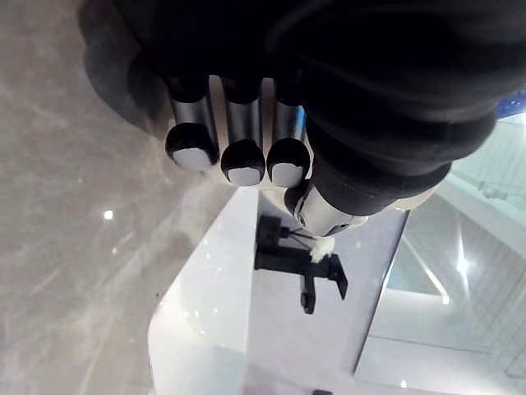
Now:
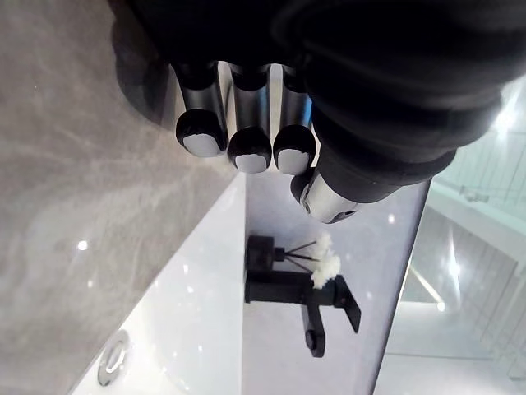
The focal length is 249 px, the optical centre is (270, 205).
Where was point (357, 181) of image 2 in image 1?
on the gripper
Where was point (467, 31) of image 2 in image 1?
on the gripper
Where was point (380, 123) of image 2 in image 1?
on the gripper
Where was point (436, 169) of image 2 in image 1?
on the gripper
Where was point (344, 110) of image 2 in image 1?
on the gripper
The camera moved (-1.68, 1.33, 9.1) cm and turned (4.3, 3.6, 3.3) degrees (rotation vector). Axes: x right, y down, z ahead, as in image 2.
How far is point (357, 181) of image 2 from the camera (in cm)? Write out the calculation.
In image 1: it moves with the camera, so can't triangulate
Estimated depth: about 8.4 cm
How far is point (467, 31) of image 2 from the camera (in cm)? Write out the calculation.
In image 1: it moves with the camera, so can't triangulate
Estimated depth: about 4.3 cm
